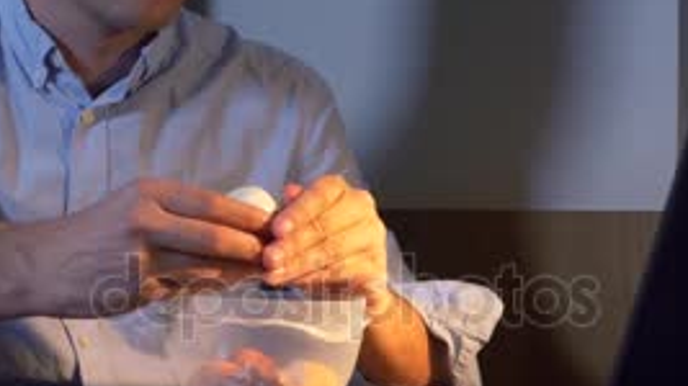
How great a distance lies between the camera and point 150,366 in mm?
1496

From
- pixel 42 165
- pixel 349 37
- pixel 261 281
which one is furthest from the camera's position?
pixel 349 37

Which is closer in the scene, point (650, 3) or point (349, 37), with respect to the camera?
point (650, 3)

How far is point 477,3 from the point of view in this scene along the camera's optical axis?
1.77 m

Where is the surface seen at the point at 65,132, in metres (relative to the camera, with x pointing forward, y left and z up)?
(1.59, 0.29, 0.06)

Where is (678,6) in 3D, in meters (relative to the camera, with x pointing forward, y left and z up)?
(1.59, -0.35, 0.19)

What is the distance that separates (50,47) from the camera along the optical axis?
5.16 feet

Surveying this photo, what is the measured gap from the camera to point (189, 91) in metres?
1.69

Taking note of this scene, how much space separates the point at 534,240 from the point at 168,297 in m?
0.67

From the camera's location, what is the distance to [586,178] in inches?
66.1

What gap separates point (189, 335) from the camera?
3.32 feet

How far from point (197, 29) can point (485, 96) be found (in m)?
0.34

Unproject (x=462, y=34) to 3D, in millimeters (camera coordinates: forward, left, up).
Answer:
(1780, -138, 185)

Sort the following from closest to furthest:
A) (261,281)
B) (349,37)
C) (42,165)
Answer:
(261,281)
(42,165)
(349,37)

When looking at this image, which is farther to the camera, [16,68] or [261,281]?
[16,68]

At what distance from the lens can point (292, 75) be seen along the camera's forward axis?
68.6 inches

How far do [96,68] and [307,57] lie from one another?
0.37m

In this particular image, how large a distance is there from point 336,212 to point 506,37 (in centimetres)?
64

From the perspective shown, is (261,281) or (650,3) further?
(650,3)

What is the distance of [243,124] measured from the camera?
67.0 inches

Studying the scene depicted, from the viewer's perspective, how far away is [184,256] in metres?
1.08

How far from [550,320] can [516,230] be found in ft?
0.35

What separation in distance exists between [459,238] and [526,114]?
172mm
